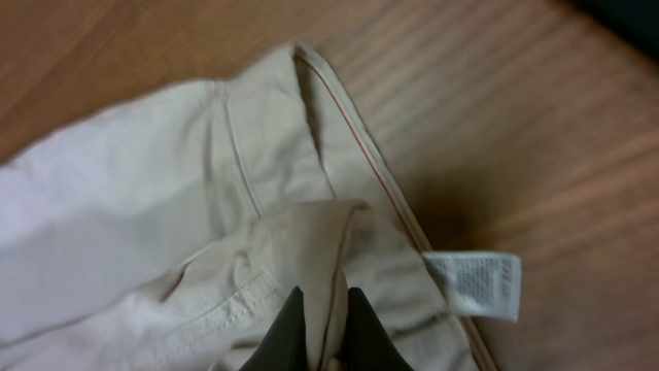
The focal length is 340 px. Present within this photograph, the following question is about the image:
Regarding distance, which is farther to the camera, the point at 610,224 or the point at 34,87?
the point at 34,87

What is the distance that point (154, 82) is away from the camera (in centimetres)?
20.4

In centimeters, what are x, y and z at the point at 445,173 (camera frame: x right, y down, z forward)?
(6.0, -0.5, 16.8)

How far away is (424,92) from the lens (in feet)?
0.549

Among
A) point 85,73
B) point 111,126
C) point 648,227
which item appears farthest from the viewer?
point 85,73

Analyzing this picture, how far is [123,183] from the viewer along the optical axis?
7.78 inches

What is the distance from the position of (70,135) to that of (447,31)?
0.226m

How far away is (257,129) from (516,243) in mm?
139

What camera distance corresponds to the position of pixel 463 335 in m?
0.165

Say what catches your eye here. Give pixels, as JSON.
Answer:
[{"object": "small white label", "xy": [476, 281]}, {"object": "waistband", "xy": [330, 258]}]

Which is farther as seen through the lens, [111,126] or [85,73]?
[85,73]

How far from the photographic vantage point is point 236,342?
189 mm

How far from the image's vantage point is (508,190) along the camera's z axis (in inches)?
6.37

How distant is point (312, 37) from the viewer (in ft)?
0.587

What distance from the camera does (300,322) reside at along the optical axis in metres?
0.071

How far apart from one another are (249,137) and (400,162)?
0.077m

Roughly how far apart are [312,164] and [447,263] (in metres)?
0.084

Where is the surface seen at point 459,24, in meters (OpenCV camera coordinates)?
(0.065, -0.078, 0.161)
